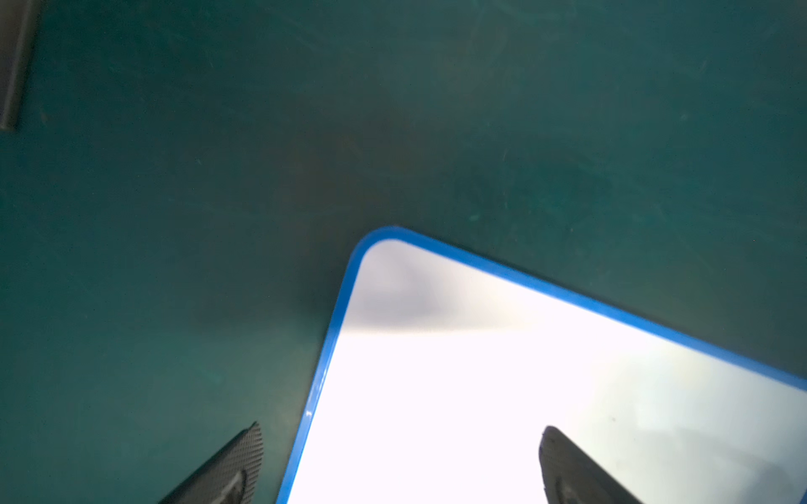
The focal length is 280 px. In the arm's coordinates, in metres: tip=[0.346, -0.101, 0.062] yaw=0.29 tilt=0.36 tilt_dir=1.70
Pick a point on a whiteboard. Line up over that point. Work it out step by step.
Whiteboard: at (469, 355)
Going straight down, the gripper lands at: (393, 362)
Gap right in the picture: about 0.039 m
Gap up in the picture: about 0.002 m
Picture right, in the arm's axes = (cos(yaw), sin(yaw)) = (cos(0.29), sin(0.29)) = (0.958, 0.286)
Picture up, in the arm's axes = (-sin(yaw), cos(yaw)) = (-0.286, 0.958)
Move = gap right * picture right + gap up * picture up = 0.039 * (0.958, 0.286) + 0.002 * (-0.286, 0.958) = (0.037, 0.013) m
New position = tip + move = (0.346, -0.101) + (0.037, 0.013) = (0.383, -0.088) m
Length of the move = sqrt(0.037^2 + 0.013^2) = 0.039 m
Lined up before the move (within 0.02 m)? 0.039 >= 0.02, so no
